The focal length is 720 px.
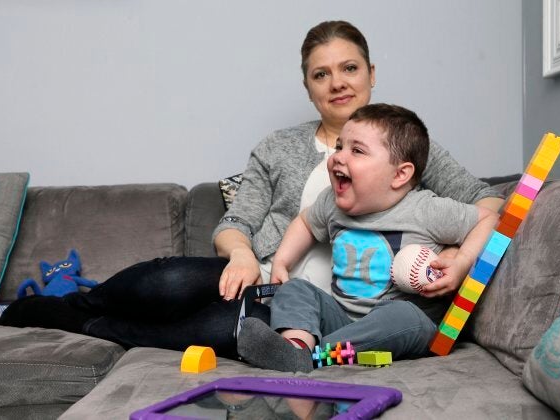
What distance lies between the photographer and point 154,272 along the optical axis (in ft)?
5.27

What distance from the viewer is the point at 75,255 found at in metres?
2.19

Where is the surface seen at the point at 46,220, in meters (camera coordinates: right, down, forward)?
(-0.74, 0.03, 2.28)

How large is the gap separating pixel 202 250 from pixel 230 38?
0.77 meters

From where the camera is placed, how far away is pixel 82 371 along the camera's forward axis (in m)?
1.46

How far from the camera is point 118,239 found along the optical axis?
2217 mm

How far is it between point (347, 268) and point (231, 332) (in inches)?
11.2

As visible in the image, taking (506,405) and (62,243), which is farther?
(62,243)

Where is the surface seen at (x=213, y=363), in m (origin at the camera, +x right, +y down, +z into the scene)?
(-0.13, 0.29, 1.35)

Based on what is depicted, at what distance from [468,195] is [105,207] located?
3.78 feet

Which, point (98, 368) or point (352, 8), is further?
point (352, 8)

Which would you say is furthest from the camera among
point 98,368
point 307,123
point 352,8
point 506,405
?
point 352,8

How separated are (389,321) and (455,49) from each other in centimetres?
139

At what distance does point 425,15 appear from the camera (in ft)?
8.05

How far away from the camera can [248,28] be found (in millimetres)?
2472

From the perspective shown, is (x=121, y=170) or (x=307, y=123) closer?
(x=307, y=123)

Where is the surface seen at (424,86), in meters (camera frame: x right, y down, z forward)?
(0.50, -0.42, 2.46)

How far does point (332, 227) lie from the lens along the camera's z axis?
5.34 feet

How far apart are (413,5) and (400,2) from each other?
5 cm

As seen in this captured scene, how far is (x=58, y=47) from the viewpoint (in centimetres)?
251

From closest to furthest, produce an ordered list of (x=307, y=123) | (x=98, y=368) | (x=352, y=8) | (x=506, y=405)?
(x=506, y=405)
(x=98, y=368)
(x=307, y=123)
(x=352, y=8)

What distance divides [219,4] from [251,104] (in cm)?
36

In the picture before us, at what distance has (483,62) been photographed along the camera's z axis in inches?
96.9
